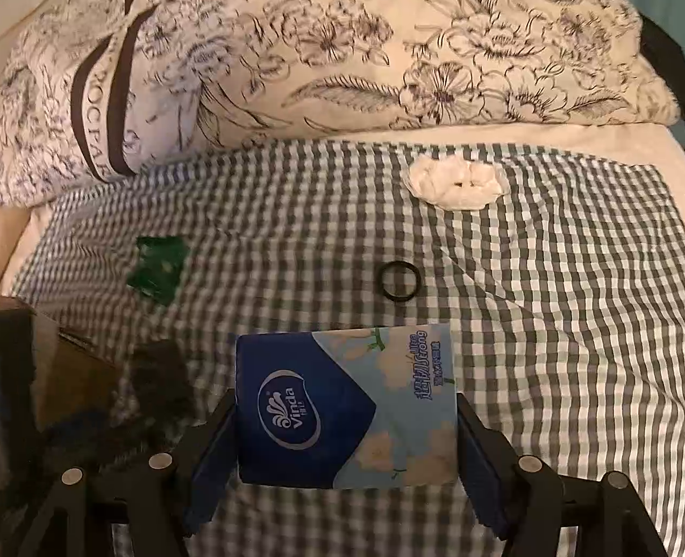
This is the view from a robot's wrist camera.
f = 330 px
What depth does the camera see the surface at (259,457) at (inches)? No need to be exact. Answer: Around 4 inches.
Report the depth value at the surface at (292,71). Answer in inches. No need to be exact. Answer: Depth: 13 inches.
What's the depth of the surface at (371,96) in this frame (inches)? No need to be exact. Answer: The camera is 14 inches from the surface at (371,96).
